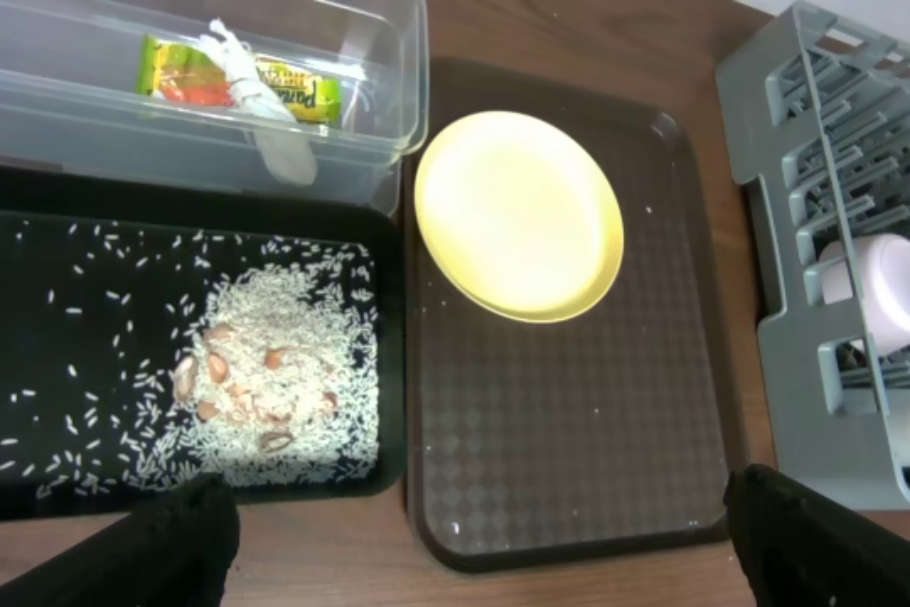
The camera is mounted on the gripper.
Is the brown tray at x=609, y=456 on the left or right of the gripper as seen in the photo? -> right
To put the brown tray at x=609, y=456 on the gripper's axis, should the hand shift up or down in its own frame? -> down
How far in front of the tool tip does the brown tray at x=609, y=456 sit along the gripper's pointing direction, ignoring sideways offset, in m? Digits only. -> 0.262
